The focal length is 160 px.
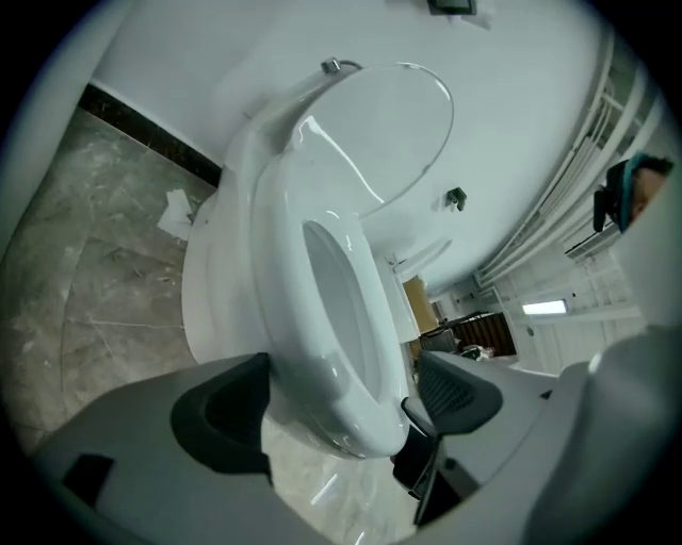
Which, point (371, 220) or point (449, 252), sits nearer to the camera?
point (371, 220)

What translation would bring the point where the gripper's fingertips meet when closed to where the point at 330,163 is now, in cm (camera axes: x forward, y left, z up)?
(18.9, 3.7, 29.1)

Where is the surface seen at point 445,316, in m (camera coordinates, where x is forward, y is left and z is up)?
(4.846, -3.411, -1.384)

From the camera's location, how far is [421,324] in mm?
1604

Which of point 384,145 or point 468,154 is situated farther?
point 468,154

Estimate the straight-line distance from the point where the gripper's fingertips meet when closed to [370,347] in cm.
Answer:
21.3

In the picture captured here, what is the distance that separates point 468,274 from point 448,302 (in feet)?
4.04

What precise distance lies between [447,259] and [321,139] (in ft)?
8.67

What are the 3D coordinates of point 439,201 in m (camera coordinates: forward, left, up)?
(1.015, -0.689, 0.541)

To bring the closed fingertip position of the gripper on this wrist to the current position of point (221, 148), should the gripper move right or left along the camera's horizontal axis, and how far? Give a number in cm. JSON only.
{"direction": "left", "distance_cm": 45.0}

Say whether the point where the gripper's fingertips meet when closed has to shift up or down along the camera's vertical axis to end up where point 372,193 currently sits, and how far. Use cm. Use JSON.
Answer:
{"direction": "up", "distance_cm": 28.5}

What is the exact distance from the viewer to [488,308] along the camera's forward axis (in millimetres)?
3882

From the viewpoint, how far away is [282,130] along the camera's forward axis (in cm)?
20.0

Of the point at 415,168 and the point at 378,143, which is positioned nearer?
the point at 378,143

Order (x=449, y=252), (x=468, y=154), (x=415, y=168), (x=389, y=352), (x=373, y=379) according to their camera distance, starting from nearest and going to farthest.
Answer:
(x=373, y=379)
(x=389, y=352)
(x=415, y=168)
(x=468, y=154)
(x=449, y=252)

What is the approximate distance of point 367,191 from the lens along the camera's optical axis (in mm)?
404

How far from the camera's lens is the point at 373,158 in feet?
1.08

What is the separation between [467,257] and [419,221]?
2067 mm

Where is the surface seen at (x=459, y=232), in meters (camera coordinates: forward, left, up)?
(1.553, -1.287, 0.486)

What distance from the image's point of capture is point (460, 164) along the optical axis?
0.72 meters

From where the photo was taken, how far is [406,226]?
121.2 centimetres

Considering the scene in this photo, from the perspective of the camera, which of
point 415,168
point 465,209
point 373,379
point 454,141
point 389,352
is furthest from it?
point 465,209

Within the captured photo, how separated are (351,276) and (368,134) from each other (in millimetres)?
320

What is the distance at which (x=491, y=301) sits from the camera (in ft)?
11.90

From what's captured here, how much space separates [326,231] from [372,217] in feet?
2.61

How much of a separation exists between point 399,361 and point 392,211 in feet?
3.18

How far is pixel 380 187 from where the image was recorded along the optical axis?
41.5 cm
